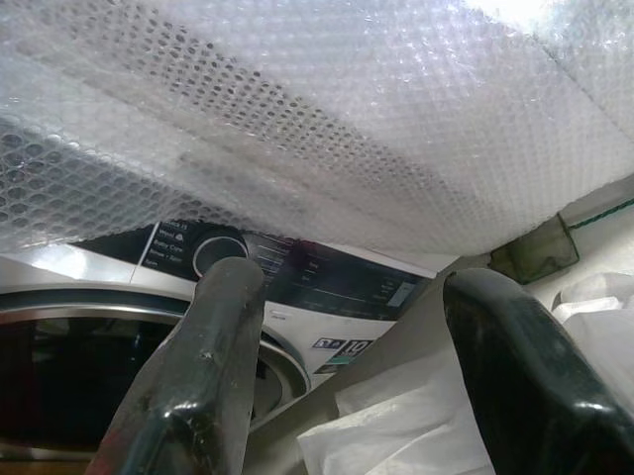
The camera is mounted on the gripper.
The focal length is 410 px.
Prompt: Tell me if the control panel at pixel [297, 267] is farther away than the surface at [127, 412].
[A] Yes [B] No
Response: [A] Yes

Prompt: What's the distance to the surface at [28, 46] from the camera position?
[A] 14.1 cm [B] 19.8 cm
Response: [B] 19.8 cm

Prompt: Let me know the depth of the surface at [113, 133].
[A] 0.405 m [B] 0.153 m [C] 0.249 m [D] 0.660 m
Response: [C] 0.249 m

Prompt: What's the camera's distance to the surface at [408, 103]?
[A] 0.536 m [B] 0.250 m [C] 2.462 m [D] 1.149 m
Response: [B] 0.250 m

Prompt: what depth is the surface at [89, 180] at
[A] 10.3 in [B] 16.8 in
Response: [A] 10.3 in

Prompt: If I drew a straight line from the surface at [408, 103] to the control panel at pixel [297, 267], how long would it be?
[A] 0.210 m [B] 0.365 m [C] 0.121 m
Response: [A] 0.210 m

